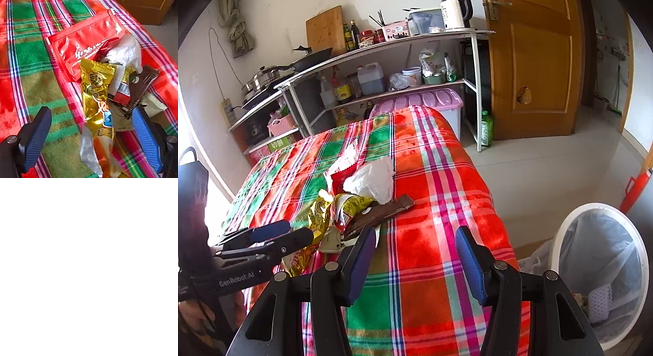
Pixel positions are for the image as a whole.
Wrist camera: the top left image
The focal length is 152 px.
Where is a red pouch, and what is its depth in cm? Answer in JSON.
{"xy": [87, 41], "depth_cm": 18.3}
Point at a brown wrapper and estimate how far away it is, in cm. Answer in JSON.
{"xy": [144, 83], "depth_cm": 18.4}
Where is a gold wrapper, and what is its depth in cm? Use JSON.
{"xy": [100, 113], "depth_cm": 12.3}
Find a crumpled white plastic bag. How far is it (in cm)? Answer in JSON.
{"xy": [125, 51], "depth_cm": 17.4}
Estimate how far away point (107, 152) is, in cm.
9.8
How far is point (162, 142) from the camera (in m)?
0.071
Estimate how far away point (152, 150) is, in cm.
7.2
